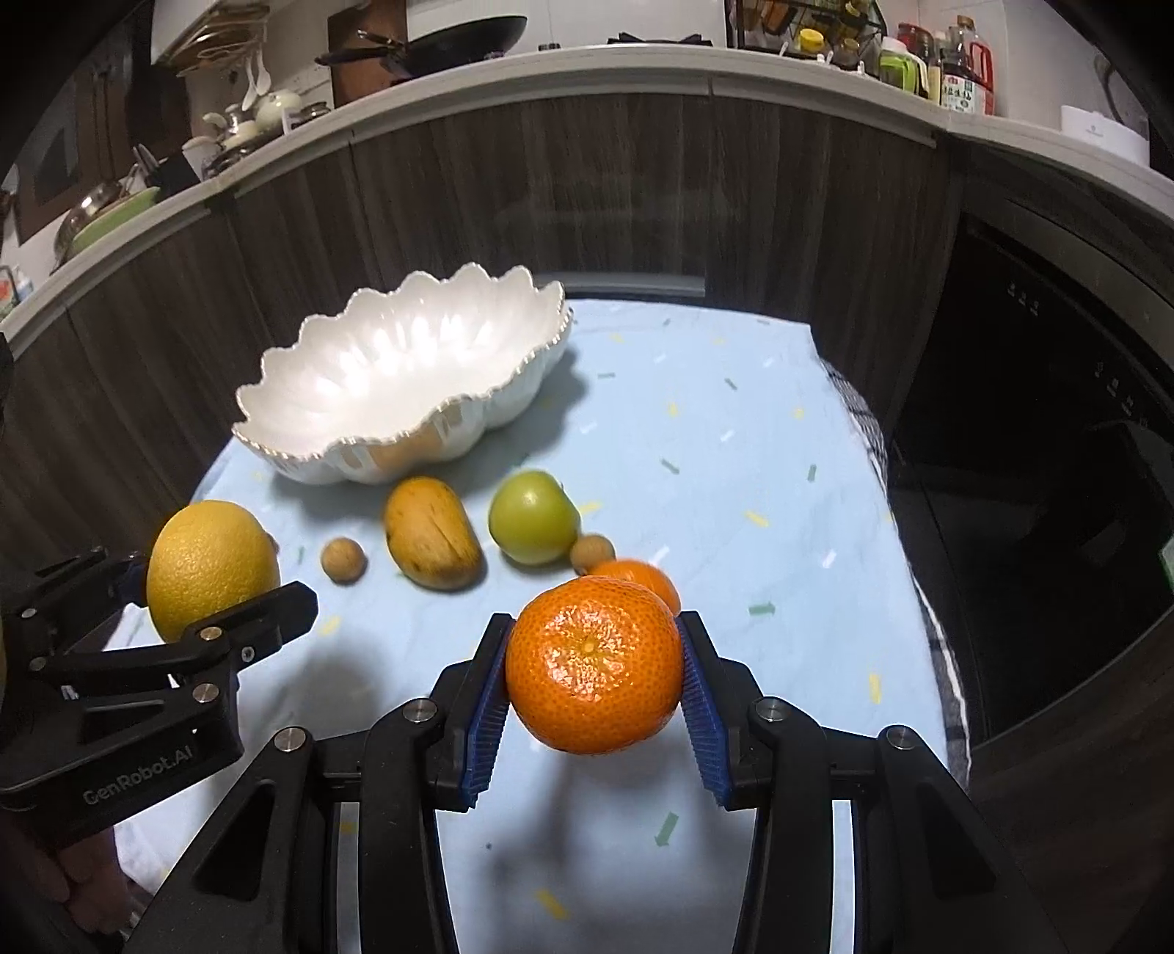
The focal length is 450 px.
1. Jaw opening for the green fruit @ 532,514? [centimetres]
4.3cm.
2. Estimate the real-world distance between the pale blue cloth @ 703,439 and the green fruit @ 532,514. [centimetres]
14.4cm.
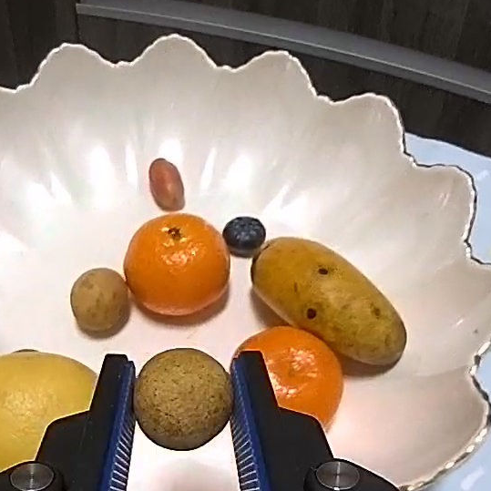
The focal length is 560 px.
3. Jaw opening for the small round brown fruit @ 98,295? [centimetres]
2.6cm.
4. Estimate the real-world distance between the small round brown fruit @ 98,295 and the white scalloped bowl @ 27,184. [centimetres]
9.5cm.
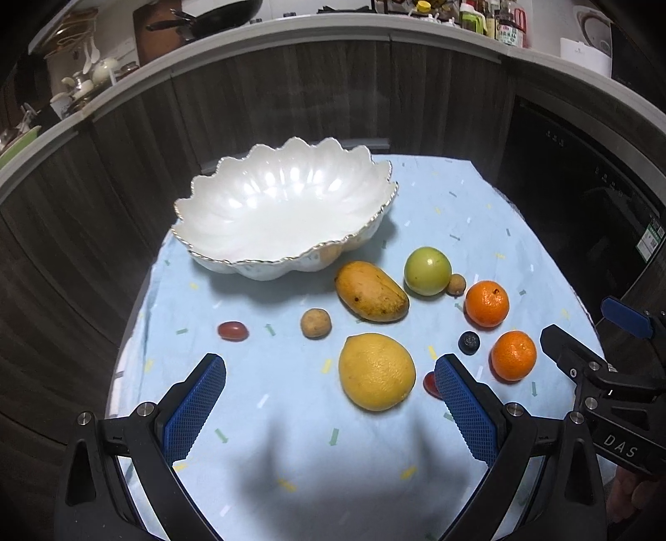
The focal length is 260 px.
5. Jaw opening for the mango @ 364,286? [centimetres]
4.7cm.
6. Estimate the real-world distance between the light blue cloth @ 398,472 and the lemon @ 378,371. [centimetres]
8.7cm.
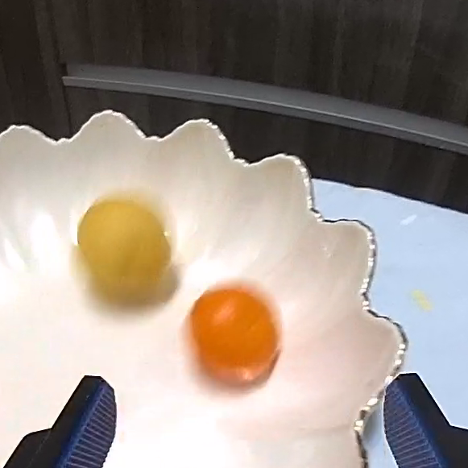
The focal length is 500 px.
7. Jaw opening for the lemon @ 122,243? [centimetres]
4.8cm.
